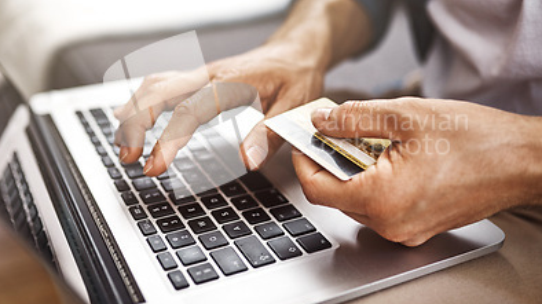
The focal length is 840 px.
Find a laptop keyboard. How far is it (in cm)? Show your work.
Pixel: (204, 208)
Endpoints: (77, 114), (306, 255)
Size in pixels = sqrt((306 - 77)**2 + (255 - 114)**2) = 269 px
Real size ~ 18.3 cm
Depth = focal length * real size / size in pixels = 840 * 18.3 / 269 = 57.1 cm
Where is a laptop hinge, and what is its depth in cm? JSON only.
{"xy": [84, 224], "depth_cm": 57.6}
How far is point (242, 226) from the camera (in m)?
0.565
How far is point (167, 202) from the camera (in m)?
0.592
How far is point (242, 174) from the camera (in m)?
0.614
